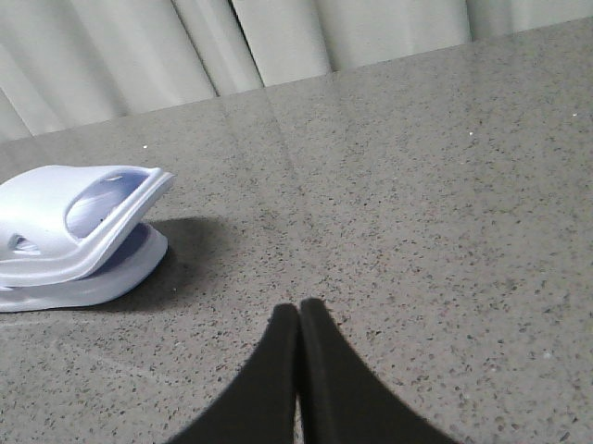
Question: how much behind the spot at (246,376) is the spot at (470,237)
Answer: Around 19.6 cm deeper.

Question: What's the camera's distance to the spot at (217,279)?
Answer: Roughly 32.0 cm.

Question: Distance of the spot at (195,51) relative to the spot at (470,237)?
Answer: About 49.6 cm apart.

Question: What's the range from the camera to the spot at (157,264)?
Answer: 35.8 cm, roughly.

Question: please estimate depth for the spot at (426,300)
Answer: I'd estimate 24.9 cm.

